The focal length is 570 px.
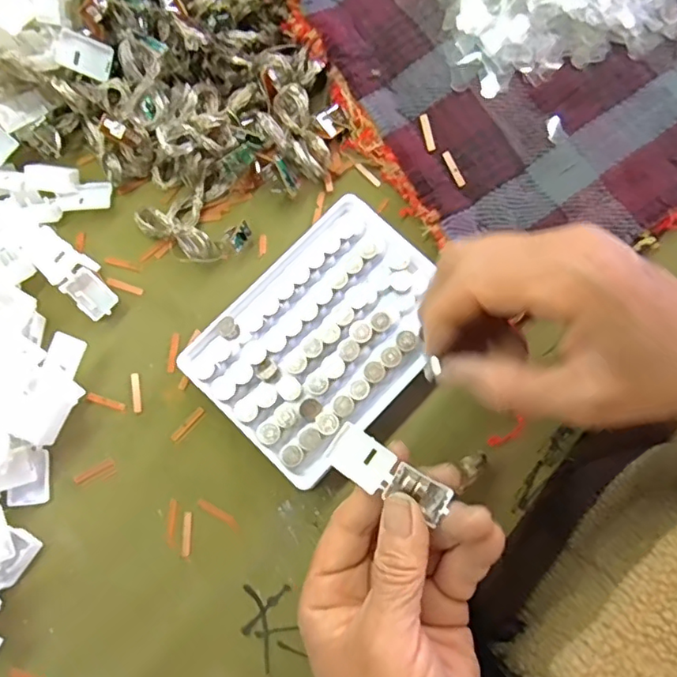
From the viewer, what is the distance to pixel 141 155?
13.50 inches

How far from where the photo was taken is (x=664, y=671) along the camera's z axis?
208mm

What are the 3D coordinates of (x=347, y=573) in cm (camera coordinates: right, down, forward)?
(0.4, 10.1, 24.4)

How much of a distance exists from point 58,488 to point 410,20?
32.8 cm

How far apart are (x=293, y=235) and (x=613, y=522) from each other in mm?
259

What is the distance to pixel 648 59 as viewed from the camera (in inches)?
13.15

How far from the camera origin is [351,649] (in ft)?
0.704

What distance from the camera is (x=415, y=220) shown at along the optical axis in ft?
1.085

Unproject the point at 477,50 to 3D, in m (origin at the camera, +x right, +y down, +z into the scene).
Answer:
(0.080, -0.165, 0.333)

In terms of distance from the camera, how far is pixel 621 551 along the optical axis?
316mm

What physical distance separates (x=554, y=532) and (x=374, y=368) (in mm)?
210

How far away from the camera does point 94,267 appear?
329mm

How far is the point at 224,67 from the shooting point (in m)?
0.342

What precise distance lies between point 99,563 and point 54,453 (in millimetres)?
63

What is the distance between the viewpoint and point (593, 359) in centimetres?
20.4

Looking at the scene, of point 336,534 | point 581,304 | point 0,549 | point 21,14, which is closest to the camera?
point 581,304

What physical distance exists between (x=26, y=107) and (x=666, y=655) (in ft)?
1.359

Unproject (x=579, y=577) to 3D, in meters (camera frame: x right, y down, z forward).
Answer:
(0.143, 0.142, 0.335)

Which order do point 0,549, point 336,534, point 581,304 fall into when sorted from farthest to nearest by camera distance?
point 0,549
point 336,534
point 581,304

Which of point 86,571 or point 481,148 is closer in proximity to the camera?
point 86,571

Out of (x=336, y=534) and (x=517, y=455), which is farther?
(x=517, y=455)

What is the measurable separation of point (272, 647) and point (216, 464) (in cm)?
9.4
